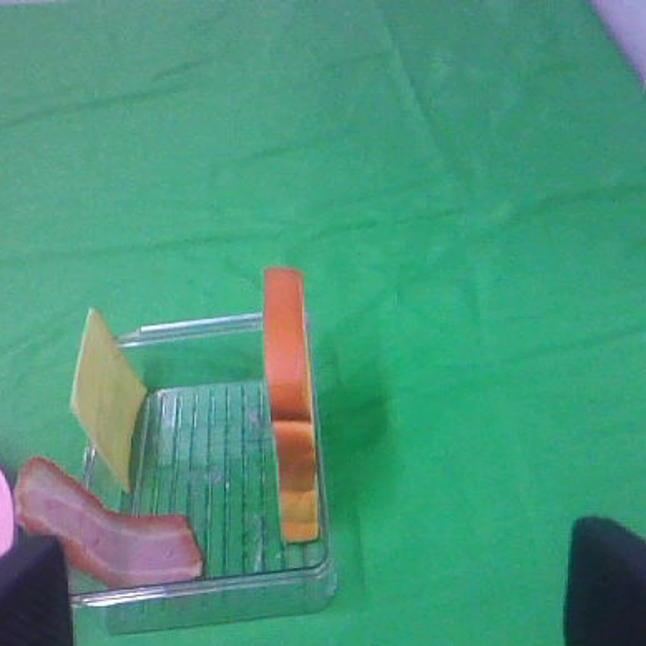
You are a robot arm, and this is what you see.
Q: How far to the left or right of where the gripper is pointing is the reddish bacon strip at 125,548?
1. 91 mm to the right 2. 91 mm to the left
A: 2. 91 mm to the left
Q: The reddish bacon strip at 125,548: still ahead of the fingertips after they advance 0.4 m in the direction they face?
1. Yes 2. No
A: 2. No
